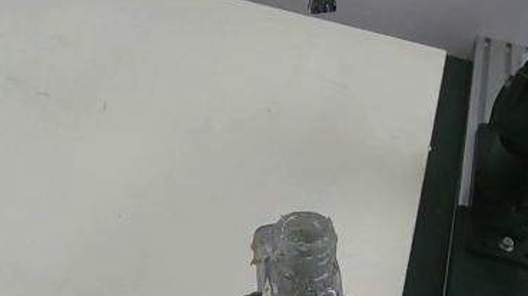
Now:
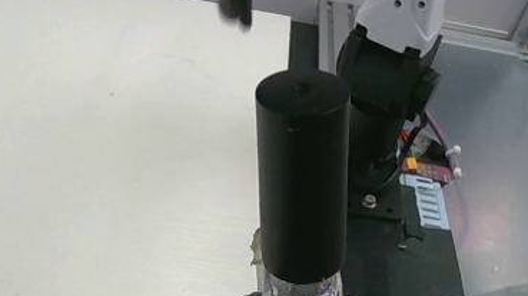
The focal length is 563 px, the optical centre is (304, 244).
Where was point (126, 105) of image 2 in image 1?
[280, 122]
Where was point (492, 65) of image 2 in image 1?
out of view
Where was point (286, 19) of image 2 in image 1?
[442, 52]
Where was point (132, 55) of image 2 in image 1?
[291, 75]
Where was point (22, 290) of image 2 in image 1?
[167, 280]
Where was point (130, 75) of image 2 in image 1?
[287, 94]
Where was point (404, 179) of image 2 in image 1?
out of view
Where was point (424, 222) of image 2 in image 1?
out of view
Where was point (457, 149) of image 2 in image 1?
out of view
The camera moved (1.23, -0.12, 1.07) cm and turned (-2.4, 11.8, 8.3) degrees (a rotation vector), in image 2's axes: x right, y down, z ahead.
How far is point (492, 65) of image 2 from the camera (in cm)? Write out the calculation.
Same point in image 1: out of view, so can't triangulate
Depth ≈ 75.7 cm
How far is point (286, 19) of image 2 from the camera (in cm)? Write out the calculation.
Same point in image 1: (442, 52)
Lens distortion: small
Corrected for the turn = (442, 52) rotated by (2.4, -11.8, -8.3) degrees = (295, 21)
Disparity in x = 295 − 286 = 9 px, too small to triangulate
Depth ≈ 73.5 cm
